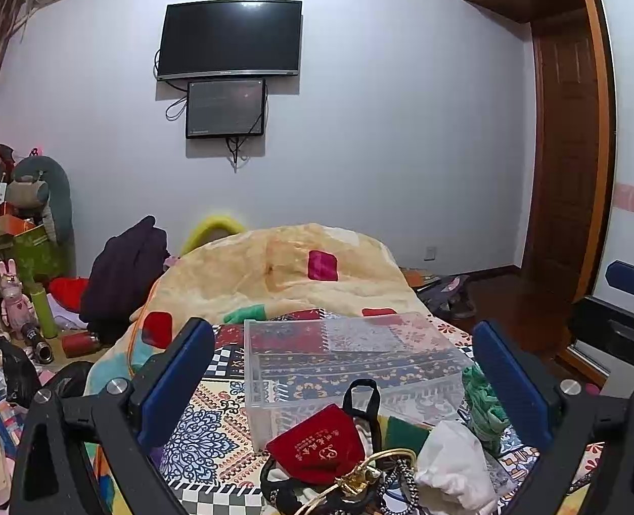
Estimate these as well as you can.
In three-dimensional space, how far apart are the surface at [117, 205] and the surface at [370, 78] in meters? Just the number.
1.57

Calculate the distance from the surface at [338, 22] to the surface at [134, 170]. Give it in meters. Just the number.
1.37

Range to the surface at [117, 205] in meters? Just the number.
1.44

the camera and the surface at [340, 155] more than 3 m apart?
no

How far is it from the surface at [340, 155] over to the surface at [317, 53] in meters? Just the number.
0.59

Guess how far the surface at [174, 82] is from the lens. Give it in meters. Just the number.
1.30

